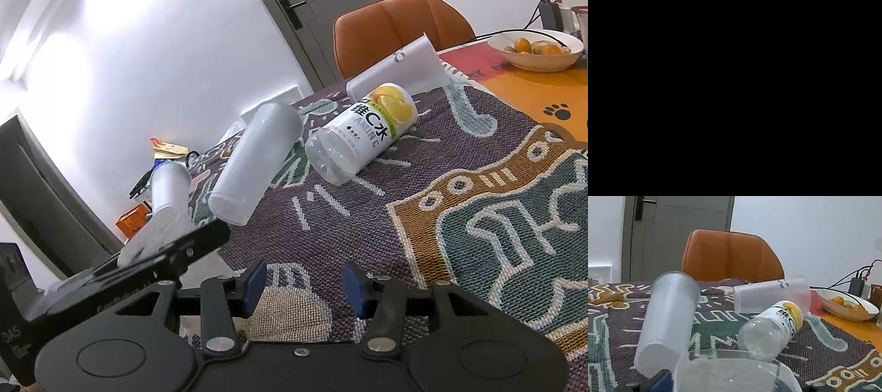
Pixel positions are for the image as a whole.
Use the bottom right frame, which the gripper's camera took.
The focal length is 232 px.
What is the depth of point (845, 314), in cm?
55.5
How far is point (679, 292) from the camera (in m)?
0.329
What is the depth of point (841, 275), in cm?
97.5
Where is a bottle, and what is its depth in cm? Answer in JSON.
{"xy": [771, 328], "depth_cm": 29.5}
